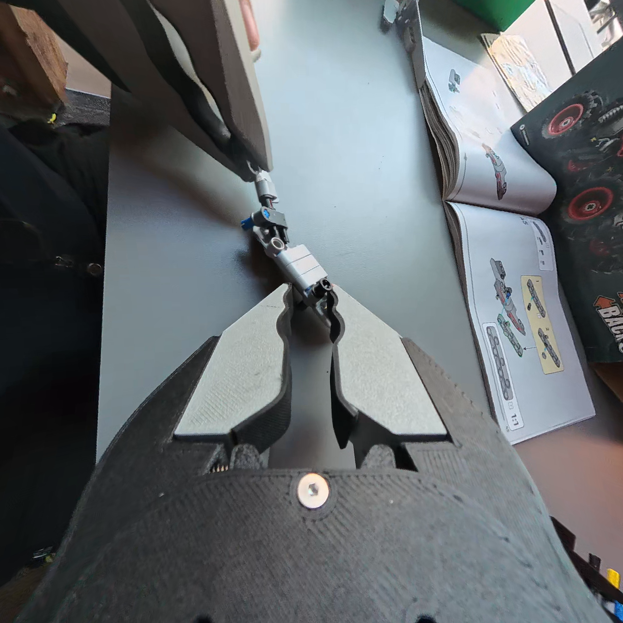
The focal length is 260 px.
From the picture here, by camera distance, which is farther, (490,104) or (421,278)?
(490,104)

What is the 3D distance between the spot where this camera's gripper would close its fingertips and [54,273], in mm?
195

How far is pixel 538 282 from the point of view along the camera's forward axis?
242 mm

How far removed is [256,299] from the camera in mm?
147

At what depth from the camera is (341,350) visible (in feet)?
0.30

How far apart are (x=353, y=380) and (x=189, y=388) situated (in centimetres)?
4.8

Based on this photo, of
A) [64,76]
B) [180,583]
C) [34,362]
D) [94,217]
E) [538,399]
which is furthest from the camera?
[64,76]

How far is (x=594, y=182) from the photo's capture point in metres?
0.23

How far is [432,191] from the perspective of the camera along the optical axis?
0.22 metres

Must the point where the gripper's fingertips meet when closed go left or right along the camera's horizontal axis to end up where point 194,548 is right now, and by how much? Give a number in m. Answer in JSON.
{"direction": "left", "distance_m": 0.019}

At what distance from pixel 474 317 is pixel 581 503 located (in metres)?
0.17

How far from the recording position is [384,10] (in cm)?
24.6

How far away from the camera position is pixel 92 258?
0.744 feet

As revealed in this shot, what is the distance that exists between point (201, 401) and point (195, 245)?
3.86 inches

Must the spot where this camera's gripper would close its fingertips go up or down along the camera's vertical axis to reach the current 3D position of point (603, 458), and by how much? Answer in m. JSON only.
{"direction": "down", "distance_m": 0.140}

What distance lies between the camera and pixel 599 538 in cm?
20.0

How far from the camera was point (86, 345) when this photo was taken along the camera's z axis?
216 millimetres

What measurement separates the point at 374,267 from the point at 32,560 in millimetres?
363

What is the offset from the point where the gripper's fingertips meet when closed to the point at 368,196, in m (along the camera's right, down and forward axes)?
(0.043, -0.072, 0.042)

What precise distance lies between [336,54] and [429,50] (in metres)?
0.12

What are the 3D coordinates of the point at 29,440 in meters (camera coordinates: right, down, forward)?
(-0.219, 0.100, 0.203)

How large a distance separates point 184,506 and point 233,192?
154mm

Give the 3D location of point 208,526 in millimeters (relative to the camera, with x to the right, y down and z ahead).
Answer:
(-18, 37, 45)

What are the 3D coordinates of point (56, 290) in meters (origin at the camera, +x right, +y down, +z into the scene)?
(-0.189, -0.015, 0.194)

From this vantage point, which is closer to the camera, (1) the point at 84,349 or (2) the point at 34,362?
(2) the point at 34,362

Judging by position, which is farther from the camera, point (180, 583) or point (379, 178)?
point (379, 178)

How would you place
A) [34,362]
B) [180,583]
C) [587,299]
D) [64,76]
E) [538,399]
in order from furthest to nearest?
[64,76], [587,299], [538,399], [34,362], [180,583]
